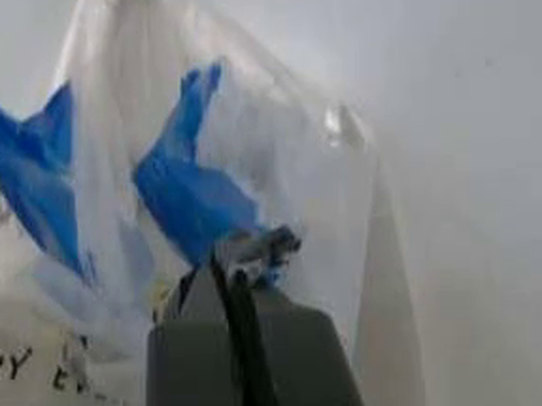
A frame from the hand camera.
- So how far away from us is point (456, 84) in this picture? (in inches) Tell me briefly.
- Roughly 17 inches from the viewpoint.
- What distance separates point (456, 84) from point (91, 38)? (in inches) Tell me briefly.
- Roughly 10 inches in a straight line.
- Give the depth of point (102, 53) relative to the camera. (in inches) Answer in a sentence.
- I'd estimate 18 inches.
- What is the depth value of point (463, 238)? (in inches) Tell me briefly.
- Maybe 18 inches.
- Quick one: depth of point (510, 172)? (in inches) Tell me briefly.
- 17 inches.
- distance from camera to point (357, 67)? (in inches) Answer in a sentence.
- The camera is 18 inches from point (357, 67).
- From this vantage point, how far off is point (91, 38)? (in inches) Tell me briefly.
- 17 inches or so.
